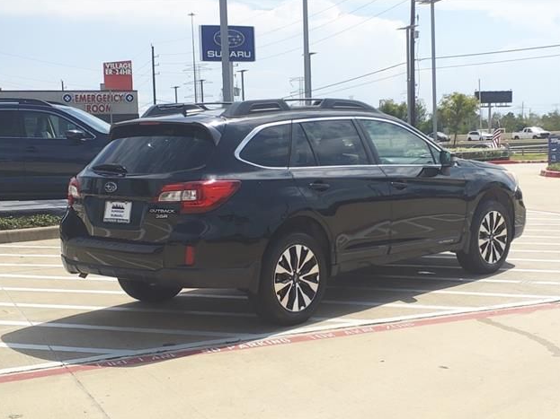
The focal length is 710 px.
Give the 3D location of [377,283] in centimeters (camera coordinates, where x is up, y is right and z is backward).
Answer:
(-77, 102, -735)

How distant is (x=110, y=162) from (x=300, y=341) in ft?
7.05

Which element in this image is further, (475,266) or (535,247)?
(535,247)

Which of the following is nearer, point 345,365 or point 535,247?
point 345,365

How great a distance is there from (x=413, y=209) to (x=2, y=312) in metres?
3.96

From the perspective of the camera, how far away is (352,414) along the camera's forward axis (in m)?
4.04

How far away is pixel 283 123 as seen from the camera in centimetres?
596

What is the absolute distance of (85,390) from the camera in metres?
4.47

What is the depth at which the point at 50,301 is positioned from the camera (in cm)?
689

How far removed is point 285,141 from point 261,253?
105 centimetres

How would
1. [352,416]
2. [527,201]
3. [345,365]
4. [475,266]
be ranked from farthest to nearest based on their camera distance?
[527,201] > [475,266] > [345,365] > [352,416]

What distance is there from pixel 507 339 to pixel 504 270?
2.70 m

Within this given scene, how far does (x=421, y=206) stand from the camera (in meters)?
6.79

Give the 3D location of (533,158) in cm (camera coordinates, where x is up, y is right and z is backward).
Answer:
(291, 1439, -4021)

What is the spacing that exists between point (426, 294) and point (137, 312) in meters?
2.72

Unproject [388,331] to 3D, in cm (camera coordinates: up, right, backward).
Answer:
(-96, 86, -558)

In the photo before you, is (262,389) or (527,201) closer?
(262,389)

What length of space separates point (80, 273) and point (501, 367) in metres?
3.35

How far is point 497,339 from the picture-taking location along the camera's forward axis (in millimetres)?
5332

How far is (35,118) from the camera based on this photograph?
11.4m

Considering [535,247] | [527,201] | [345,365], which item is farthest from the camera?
[527,201]

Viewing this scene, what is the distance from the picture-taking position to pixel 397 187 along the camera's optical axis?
6574 mm

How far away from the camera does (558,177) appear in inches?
943
